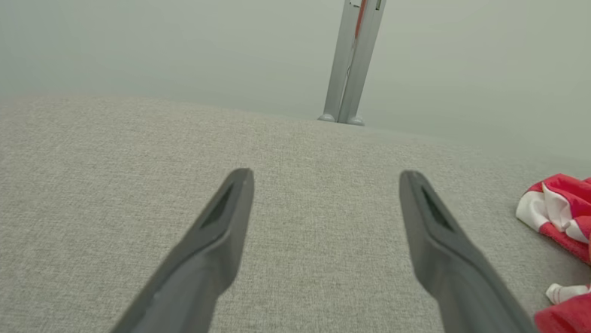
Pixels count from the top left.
camera-to-surface at x=360, y=163 distance (cm): 37
depth to the surface at x=173, y=134 (cm): 37
the surface at x=568, y=111 distance from viewpoint (cm): 81
camera range to the surface at x=13, y=323 (cm): 19
farthest of the surface at x=575, y=212 and the surface at x=440, y=47: surface at x=440, y=47
the surface at x=525, y=114 camera depth (cm): 81
distance the surface at x=13, y=323 to the surface at x=360, y=163 (cm): 29
